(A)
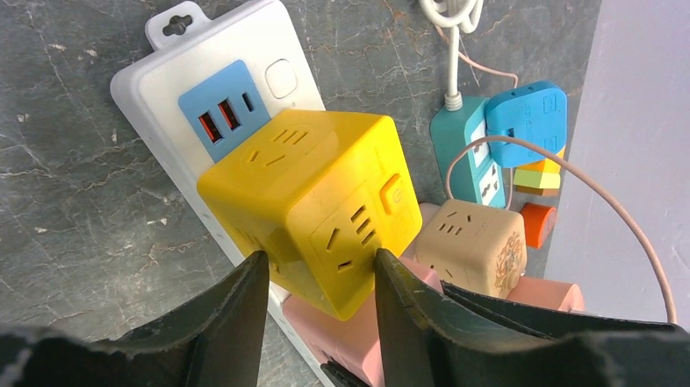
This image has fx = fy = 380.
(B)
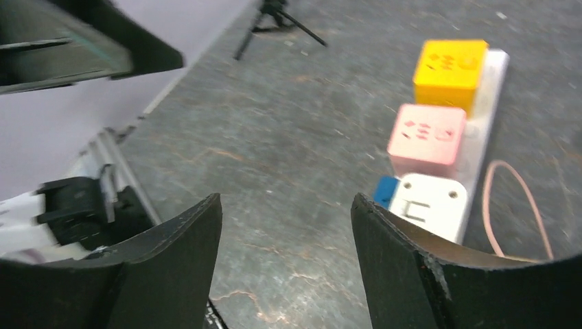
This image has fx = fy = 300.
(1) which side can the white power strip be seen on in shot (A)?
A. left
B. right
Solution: A. left
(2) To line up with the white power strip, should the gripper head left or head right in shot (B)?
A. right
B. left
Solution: A. right
